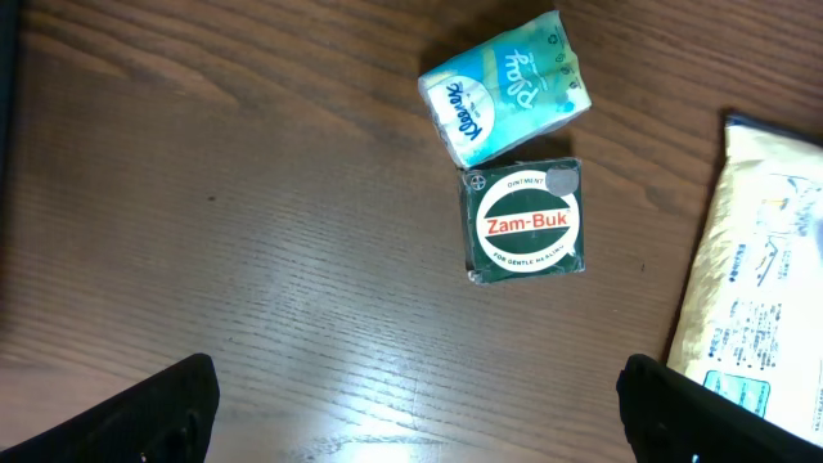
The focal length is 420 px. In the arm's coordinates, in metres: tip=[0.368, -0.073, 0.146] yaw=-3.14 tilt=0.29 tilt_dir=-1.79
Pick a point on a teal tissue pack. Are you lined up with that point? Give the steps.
Teal tissue pack: pixel (504, 91)
Where the gripper would land: (396, 244)
Gap right in the picture ~ 0.052 m
Gap up in the picture ~ 0.083 m
Picture right, in the arm's axes = (cos(yaw), sin(yaw)) = (cos(-3.14), sin(-3.14)) = (-1.000, -0.002)
Picture up, in the arm's axes = (-sin(yaw), cos(yaw)) = (0.002, -1.000)
Move = gap right * picture right + gap up * picture up = 0.052 * (-1.000, -0.002) + 0.083 * (0.002, -1.000) = (-0.052, -0.083) m
Goal = tip + move = (0.368, -0.073) + (-0.052, -0.083) = (0.316, -0.156) m
Length of the move = sqrt((-0.052)**2 + (-0.083)**2) = 0.098 m
Lined up (within 0.02 m)? 0.098 >= 0.02, so no
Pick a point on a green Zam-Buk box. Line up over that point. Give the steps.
Green Zam-Buk box: pixel (521, 206)
Where the gripper would land: (396, 244)
Gap right in the picture ~ 0.066 m
Gap up in the picture ~ 0.026 m
Picture right, in the arm's axes = (cos(yaw), sin(yaw)) = (cos(-3.14), sin(-3.14)) = (-1.000, -0.002)
Picture up, in the arm's axes = (-sin(yaw), cos(yaw)) = (0.002, -1.000)
Move = gap right * picture right + gap up * picture up = 0.066 * (-1.000, -0.002) + 0.026 * (0.002, -1.000) = (-0.066, -0.026) m
Goal = tip + move = (0.368, -0.073) + (-0.066, -0.026) = (0.302, -0.099) m
Length of the move = sqrt((-0.066)**2 + (-0.026)**2) = 0.071 m
Lined up already (within 0.02 m)? 0.071 >= 0.02, so no
